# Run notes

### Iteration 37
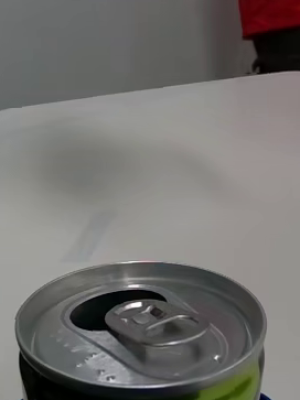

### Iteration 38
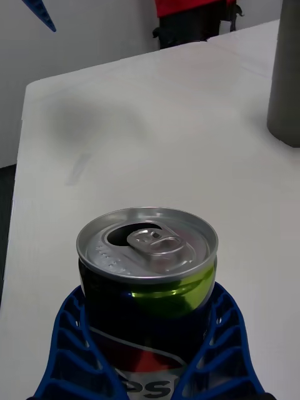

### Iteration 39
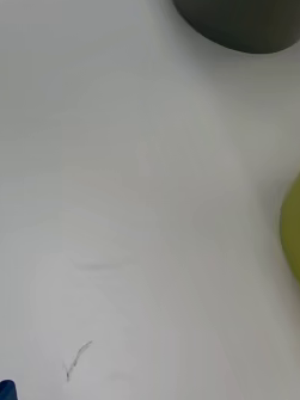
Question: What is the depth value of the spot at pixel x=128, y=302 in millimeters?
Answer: Approximately 341 mm

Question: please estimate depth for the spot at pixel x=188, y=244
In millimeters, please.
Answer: Approximately 374 mm

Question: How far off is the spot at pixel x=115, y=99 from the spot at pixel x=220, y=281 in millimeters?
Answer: Approximately 184 mm

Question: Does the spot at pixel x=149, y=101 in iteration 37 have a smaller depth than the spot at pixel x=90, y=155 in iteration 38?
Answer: No

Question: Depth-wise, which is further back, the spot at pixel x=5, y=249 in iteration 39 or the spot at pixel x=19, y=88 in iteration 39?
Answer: The spot at pixel x=19, y=88 in iteration 39

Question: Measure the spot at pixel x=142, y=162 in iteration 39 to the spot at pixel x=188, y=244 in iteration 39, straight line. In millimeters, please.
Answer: Approximately 81 mm

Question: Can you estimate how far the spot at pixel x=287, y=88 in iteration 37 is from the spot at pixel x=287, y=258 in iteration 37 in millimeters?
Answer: Approximately 538 mm

